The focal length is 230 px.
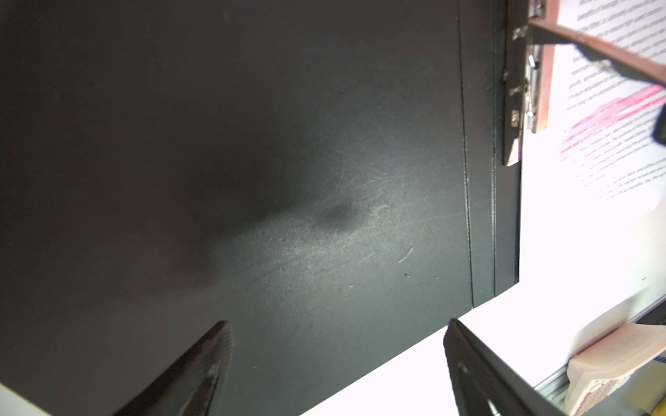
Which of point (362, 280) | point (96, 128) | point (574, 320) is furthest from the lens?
point (574, 320)

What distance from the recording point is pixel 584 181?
0.575 ft

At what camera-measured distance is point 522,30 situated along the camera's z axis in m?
0.115

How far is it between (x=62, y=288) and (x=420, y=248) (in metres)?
0.170

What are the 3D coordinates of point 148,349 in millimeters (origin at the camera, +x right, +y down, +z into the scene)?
(-89, 65, 111)

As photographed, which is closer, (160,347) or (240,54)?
(240,54)

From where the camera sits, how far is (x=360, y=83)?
0.332ft

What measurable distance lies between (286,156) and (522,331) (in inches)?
10.77

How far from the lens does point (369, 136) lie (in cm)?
11.0

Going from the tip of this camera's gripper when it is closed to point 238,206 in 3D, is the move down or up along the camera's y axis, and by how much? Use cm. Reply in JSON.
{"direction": "up", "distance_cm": 5.0}

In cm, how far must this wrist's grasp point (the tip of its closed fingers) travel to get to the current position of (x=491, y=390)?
5.4

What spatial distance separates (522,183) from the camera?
0.154 m

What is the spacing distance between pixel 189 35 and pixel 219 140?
0.107ft

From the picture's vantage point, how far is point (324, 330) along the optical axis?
0.142 meters

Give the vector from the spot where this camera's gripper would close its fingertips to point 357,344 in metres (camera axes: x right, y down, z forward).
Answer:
(0.016, 0.037, 0.062)

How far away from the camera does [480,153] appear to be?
5.31 inches

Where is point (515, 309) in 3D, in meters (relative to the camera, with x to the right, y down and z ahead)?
(0.163, 0.088, 0.207)

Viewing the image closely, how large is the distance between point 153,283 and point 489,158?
0.185m

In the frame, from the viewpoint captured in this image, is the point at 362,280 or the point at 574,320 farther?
the point at 574,320

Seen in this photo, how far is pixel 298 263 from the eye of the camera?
121 mm

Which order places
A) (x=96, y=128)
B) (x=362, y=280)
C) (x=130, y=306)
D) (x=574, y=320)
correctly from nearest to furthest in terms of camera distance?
(x=96, y=128) → (x=130, y=306) → (x=362, y=280) → (x=574, y=320)

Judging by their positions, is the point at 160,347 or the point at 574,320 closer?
the point at 160,347

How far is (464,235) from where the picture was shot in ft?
0.502

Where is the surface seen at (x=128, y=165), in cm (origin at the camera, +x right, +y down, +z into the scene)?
(-7.6, -1.3, 8.5)

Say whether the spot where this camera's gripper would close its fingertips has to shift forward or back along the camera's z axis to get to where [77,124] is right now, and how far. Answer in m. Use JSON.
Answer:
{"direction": "back", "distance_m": 0.017}

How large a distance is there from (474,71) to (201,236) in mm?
150

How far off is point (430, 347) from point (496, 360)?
0.132 metres
